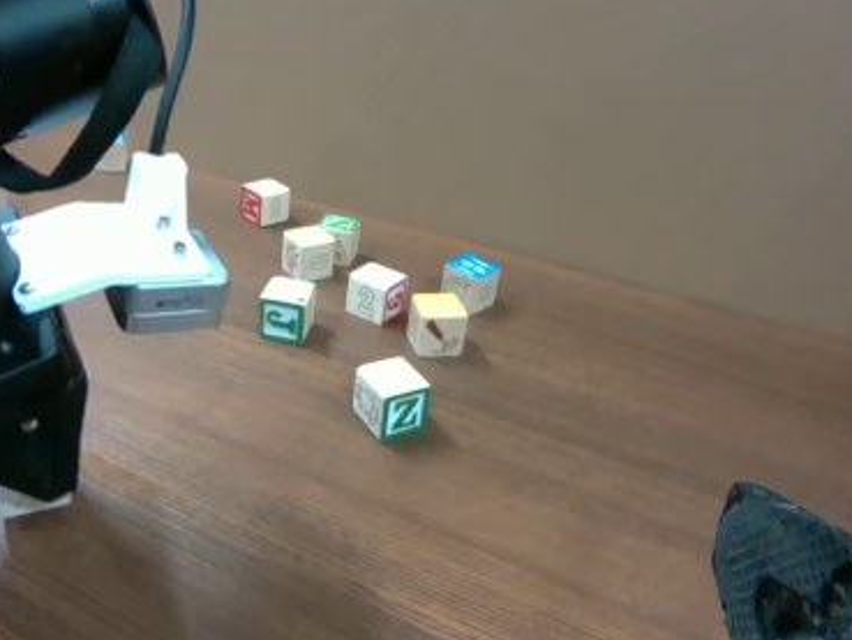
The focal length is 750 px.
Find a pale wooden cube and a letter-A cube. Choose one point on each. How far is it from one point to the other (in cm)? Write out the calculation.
Pale wooden cube: at (391, 393), depth ≈ 39.0 cm
Letter-A cube: at (262, 195), depth ≈ 62.8 cm
Gap in the image plane ≈ 15.3 cm
Depth gap = 62.8 - 39.0 = 23.8 cm
Straight-line distance = sqrt(gap in the image plane^2 + depth gap^2) = sqrt(15.3^2 + 23.8^2) = 28.3 cm
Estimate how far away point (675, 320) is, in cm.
55.9
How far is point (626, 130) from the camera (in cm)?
57.4
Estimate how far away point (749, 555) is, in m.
0.087
